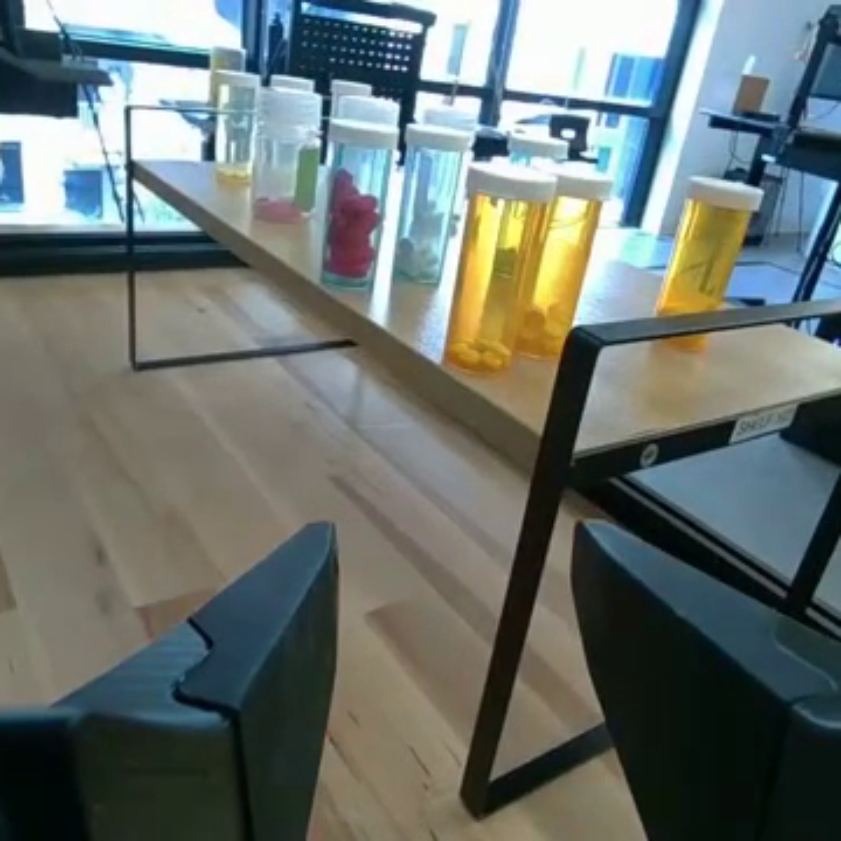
**relative position of the yellowish bottle located at (512, 190) wrt fingertips in gripper coords
Report lengths in centimeters.**
right by 2.4, then up by 4.1, then forward by 13.9

